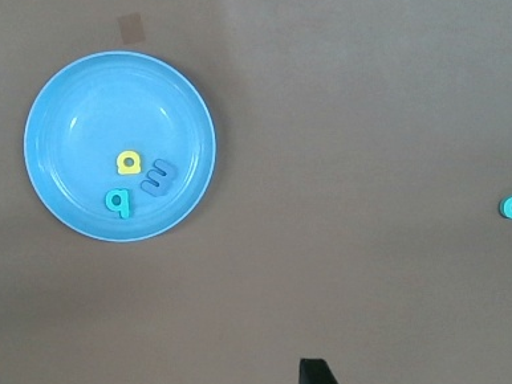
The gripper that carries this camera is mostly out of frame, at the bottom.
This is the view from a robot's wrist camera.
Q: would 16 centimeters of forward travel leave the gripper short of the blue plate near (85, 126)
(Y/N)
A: Y.
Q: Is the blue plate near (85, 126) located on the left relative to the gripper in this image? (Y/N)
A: Y.
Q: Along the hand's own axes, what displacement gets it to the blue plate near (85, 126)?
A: 9.3 centimeters to the left, 8.2 centimeters up and 39.1 centimeters forward.
